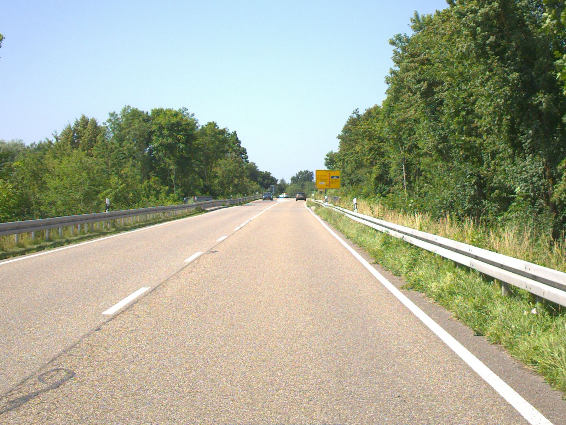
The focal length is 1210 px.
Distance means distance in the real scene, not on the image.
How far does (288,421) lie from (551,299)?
181 inches

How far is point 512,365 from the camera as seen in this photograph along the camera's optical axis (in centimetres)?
1075

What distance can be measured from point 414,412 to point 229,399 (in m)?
1.38

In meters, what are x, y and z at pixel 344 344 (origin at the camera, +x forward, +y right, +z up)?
(12.25, 0.63, -1.32)

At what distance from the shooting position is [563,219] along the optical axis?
95.5 ft

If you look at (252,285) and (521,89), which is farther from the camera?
(521,89)

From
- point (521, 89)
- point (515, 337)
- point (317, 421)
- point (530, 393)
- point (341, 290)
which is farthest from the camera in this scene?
point (521, 89)

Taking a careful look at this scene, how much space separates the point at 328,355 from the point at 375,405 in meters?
2.85

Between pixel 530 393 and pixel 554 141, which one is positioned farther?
pixel 554 141

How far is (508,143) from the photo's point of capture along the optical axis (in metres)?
34.1

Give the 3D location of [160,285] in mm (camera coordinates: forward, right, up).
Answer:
(19480, -1967, -1161)

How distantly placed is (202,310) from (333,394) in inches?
254

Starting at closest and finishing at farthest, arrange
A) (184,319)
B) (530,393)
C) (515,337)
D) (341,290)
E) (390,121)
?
(530,393)
(515,337)
(184,319)
(341,290)
(390,121)

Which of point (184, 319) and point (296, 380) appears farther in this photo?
point (184, 319)

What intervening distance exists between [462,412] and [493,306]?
175 inches

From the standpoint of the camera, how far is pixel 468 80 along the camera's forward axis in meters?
38.0

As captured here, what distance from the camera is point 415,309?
15728 millimetres

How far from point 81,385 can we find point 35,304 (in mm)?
6941

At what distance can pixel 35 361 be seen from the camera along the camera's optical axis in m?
10.9

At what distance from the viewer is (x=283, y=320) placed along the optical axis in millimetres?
14485

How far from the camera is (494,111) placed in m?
34.0

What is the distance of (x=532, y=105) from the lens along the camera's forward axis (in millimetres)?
30792

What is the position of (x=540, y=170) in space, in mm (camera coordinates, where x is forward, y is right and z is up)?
(30477, 6493, 1040)
